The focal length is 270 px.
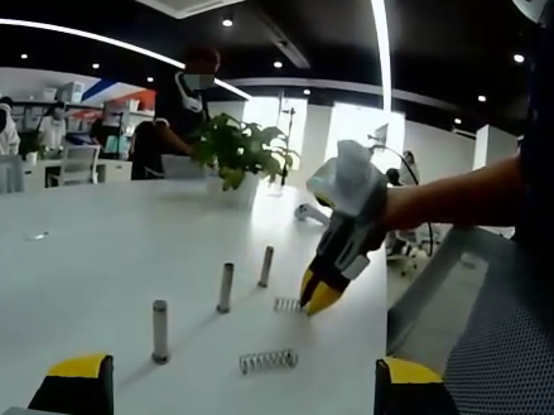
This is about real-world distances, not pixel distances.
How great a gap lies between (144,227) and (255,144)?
18.69 inches

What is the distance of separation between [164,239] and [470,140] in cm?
553.4

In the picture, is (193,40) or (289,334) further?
(193,40)

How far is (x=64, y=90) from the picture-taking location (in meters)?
3.193

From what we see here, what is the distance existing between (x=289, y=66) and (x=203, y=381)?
525.8cm

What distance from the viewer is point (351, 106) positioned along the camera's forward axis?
4.902 m

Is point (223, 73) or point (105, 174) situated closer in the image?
point (105, 174)

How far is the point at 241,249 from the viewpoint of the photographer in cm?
51.8

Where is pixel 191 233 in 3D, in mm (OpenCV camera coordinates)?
(-185, 56, 556)

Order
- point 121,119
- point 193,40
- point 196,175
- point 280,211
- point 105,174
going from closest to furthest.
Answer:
point 280,211 < point 196,175 < point 105,174 < point 121,119 < point 193,40

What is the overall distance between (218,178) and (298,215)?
0.307 metres

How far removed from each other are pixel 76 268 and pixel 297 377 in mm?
330

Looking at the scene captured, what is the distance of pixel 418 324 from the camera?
0.284 m

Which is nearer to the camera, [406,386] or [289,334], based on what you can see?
[406,386]

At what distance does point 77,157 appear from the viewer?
7.245 feet

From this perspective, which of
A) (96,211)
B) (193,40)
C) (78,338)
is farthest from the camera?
(193,40)

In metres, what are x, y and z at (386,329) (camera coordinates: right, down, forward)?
(0.150, 0.156, 0.306)

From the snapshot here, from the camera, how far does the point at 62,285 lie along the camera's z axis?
0.246 metres

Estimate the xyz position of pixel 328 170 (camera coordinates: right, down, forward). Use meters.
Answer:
(0.055, -0.040, 0.281)

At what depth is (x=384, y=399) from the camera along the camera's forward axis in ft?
0.229

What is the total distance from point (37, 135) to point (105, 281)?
12.959ft

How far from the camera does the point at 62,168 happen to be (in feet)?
6.754

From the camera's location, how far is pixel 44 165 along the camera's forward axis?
6.398 feet
